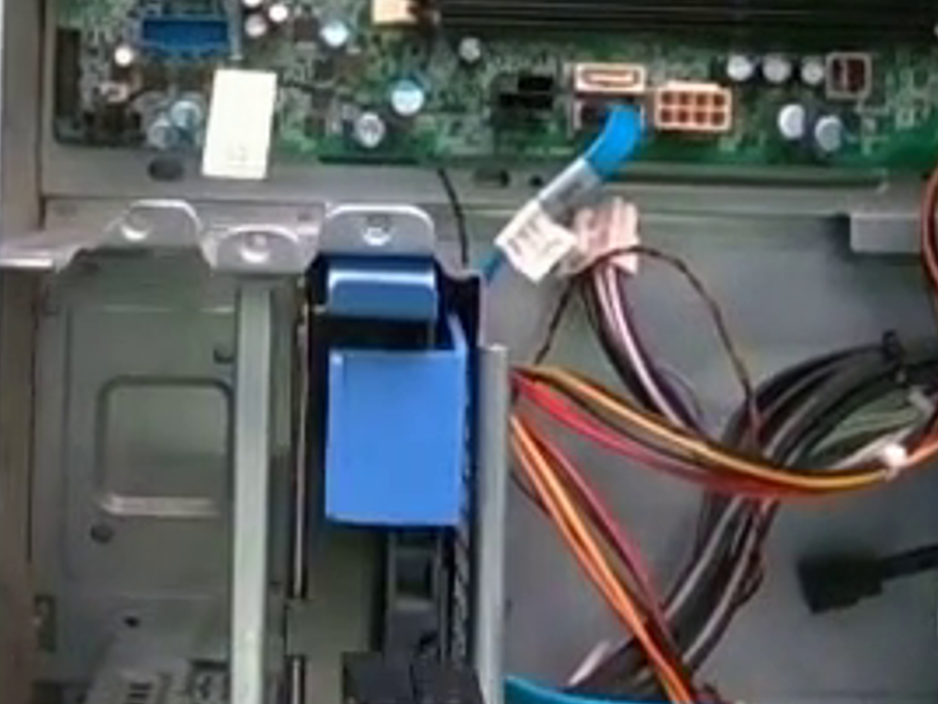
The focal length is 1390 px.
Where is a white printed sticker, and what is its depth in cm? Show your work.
Pixel: (243, 99)
Edge pixels: (233, 176), (246, 72)
Size in pixels = √((246 - 233)² + (176 - 72)²) = 105 px
Physical size ≈ 2.3 cm
Distance = focal length · physical size / size in pixels = 1390 · 2.3 / 105 = 30.4 cm
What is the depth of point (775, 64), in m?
0.339
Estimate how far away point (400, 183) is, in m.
0.356
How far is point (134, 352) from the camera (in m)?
0.364
